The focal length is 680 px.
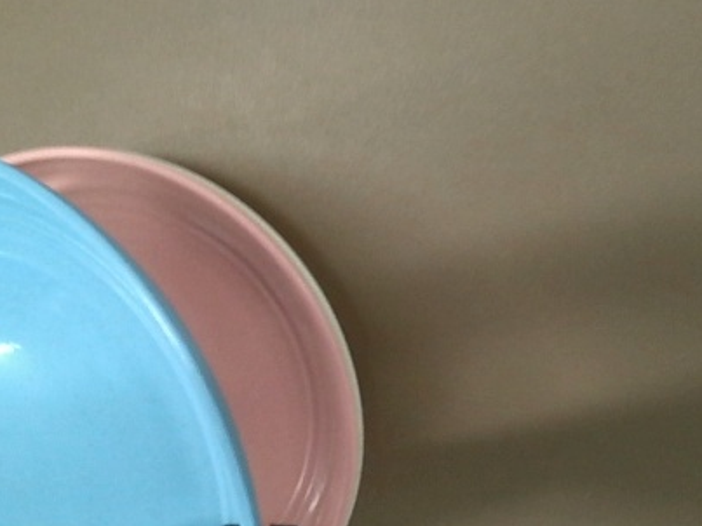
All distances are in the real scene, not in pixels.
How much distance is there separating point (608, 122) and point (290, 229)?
11.3 centimetres

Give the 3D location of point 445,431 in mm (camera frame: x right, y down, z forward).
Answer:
(35, 62, 248)

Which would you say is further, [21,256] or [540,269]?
[540,269]

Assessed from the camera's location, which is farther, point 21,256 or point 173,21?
point 173,21

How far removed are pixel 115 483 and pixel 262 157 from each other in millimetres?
131

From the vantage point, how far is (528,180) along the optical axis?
233mm

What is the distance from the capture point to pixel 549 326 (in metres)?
0.237

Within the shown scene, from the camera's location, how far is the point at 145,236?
0.804 ft

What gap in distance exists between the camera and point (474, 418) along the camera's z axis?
24.5 cm

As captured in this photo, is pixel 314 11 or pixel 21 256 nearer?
pixel 21 256

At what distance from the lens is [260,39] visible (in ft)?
0.802

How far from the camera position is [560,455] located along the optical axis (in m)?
0.241

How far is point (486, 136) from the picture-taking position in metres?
0.234

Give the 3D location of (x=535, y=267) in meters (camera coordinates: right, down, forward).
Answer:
(0.063, 0.002, 0.235)

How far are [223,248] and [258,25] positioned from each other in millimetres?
80

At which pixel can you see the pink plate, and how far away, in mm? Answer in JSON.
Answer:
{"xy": [269, 373], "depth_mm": 241}

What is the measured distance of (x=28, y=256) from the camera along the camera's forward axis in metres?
0.157
